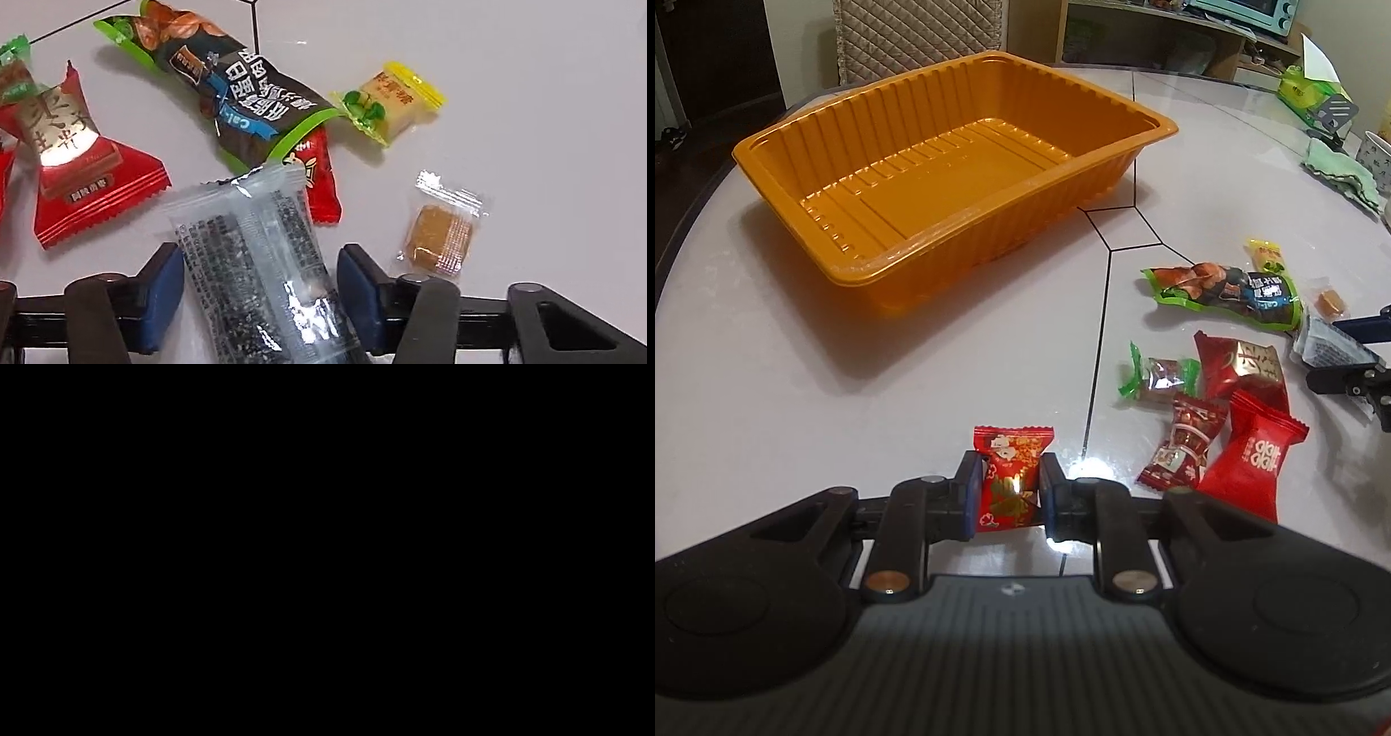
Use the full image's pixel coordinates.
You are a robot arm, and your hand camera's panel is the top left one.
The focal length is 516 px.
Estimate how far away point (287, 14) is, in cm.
25.2
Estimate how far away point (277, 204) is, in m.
0.159
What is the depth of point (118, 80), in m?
0.223
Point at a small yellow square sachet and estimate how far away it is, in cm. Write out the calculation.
Pixel: (389, 100)
Edge pixels: (374, 76), (406, 129)
Size in pixels = √((406 - 374)² + (129 - 76)²) = 62 px
Real size ≈ 2.6 cm
Distance from the camera = focal length · real size / size in pixels = 516 · 2.6 / 62 = 21.6 cm
